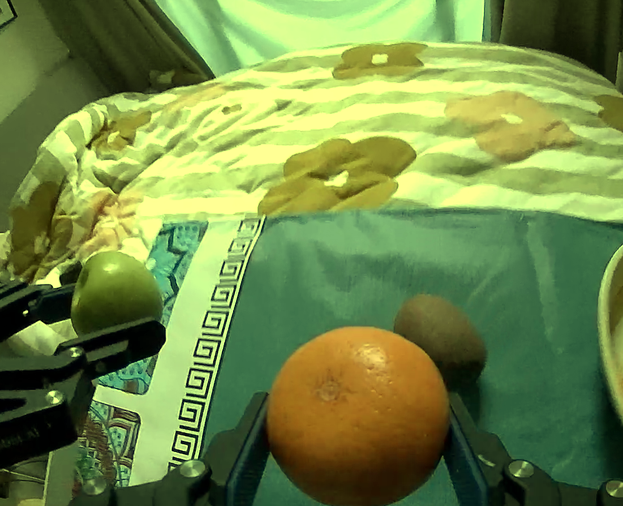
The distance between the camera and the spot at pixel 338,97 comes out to 83 cm.
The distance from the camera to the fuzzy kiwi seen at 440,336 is 17 cm.
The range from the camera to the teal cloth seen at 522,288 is 21 cm.
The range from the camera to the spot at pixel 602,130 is 55 cm.
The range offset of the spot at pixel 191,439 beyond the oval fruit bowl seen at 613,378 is 8 cm.
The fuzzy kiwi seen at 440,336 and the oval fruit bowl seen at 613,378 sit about 11 cm from each other.
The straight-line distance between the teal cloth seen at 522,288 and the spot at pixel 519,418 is 9 cm.
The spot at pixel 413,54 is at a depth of 87 cm.
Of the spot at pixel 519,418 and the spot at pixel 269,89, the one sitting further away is the spot at pixel 269,89.
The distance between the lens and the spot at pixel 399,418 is 8 cm.
